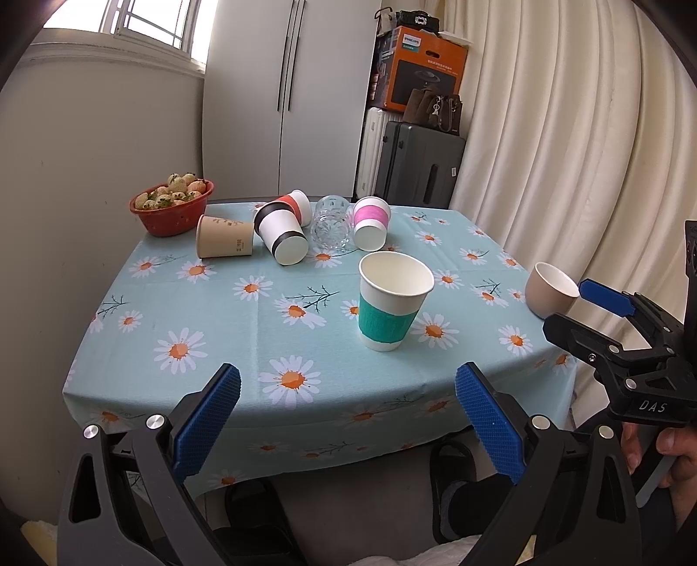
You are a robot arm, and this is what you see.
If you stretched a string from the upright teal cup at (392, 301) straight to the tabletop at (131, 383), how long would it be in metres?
0.285m
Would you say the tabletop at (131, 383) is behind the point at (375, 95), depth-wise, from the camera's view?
No
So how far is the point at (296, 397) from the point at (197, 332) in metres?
0.143m
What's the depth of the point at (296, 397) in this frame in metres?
0.235m
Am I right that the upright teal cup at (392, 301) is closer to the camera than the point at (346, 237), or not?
Yes
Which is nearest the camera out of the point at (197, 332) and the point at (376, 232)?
The point at (197, 332)
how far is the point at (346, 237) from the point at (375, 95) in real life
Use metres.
1.412m
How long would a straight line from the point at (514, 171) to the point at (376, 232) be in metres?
0.970m
